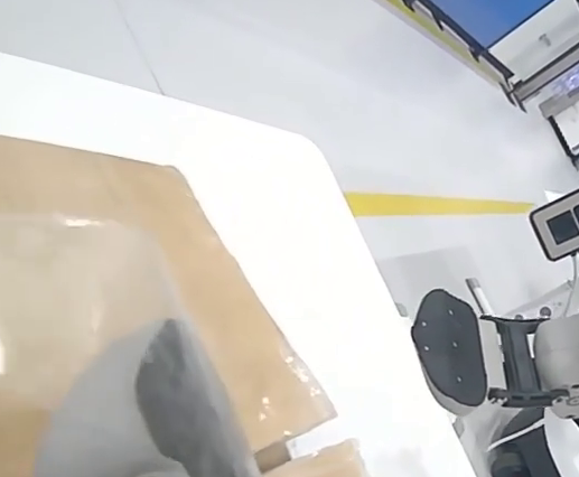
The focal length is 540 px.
What is the depth value of point (521, 16)?
A: 7 feet
B: 14 feet
=> B: 14 feet
How do point (530, 251) and point (49, 203) compare, which is closer to the camera?
A: point (530, 251)
B: point (49, 203)
=> B: point (49, 203)
How far away from the viewer does point (509, 46) sit?
A: 15 feet
B: 11 feet
=> A: 15 feet
When you look at this picture and think about how far things are from the camera, which would you say is nearer, point (8, 110) or point (335, 69)?
A: point (335, 69)
B: point (8, 110)
=> B: point (8, 110)
